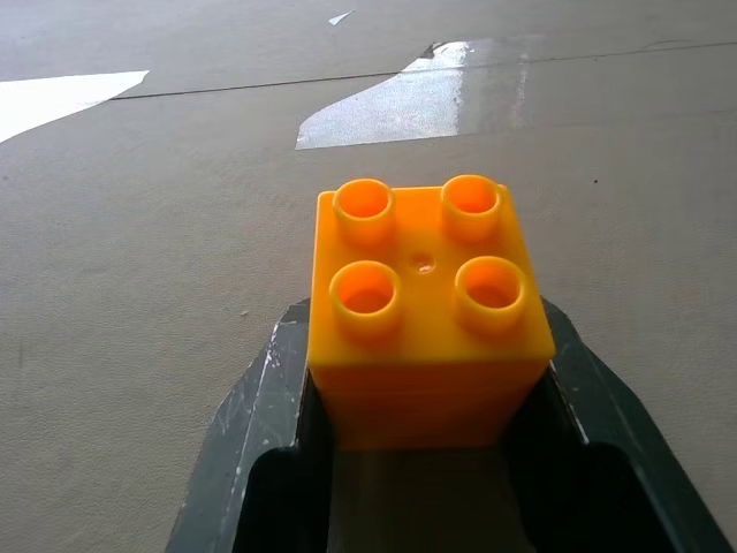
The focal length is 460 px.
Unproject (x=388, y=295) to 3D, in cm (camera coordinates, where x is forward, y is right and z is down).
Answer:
(6.6, 0.3, 0.2)

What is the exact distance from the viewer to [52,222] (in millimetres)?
142

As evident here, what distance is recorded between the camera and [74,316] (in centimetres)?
11.5

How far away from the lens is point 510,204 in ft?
0.262

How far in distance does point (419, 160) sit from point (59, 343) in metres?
0.116

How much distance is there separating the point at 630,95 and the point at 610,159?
0.043m

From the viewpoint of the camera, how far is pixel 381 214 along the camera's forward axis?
0.072 meters

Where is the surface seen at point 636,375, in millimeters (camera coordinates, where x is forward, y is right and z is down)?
(93, 55, 20)

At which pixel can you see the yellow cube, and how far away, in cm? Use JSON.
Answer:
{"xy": [424, 304], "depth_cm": 6.7}

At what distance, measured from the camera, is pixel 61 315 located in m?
0.116

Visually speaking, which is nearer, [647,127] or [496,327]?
[496,327]

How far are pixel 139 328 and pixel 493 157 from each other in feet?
0.382

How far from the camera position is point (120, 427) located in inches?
3.70

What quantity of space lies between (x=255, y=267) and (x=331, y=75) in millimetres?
107

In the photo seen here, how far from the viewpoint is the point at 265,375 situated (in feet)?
0.224

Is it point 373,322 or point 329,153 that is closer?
point 373,322

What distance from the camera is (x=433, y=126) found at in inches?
6.42

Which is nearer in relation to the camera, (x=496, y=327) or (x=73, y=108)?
(x=496, y=327)
